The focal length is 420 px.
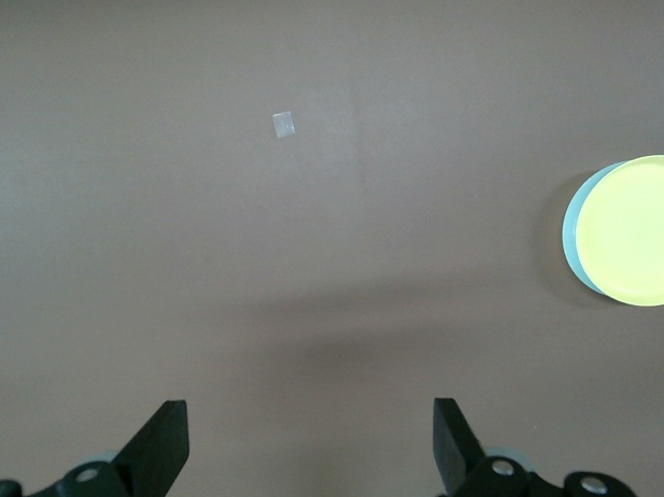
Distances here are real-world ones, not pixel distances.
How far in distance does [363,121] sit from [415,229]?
155 millimetres

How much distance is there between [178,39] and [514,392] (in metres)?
0.645

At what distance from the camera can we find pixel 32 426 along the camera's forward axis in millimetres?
607

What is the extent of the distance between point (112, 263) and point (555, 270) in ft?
1.957

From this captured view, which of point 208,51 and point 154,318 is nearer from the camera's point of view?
point 208,51

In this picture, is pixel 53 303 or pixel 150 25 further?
pixel 53 303

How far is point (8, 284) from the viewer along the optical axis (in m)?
0.583

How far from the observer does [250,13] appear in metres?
0.522

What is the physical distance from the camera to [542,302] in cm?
54.9

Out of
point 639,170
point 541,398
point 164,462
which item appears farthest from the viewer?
point 541,398

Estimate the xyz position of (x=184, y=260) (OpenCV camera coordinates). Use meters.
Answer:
(-0.199, 0.017, 0.566)

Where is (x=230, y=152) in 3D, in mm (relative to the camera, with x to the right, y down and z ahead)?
(-132, -125, 545)

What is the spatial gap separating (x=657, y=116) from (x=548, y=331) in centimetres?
30.2

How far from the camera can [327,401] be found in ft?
1.906

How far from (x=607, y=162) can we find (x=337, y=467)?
21.62 inches

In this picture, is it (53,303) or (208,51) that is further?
(53,303)

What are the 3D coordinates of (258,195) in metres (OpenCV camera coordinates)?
(-0.096, -0.070, 0.550)

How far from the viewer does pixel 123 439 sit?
0.601 m

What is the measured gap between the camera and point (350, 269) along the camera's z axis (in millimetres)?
556

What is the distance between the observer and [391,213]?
0.545 m

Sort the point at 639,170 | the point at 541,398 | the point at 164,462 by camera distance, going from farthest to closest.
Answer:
the point at 541,398, the point at 639,170, the point at 164,462

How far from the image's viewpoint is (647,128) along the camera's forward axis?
20.26 inches

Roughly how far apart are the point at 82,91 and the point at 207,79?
0.547 feet
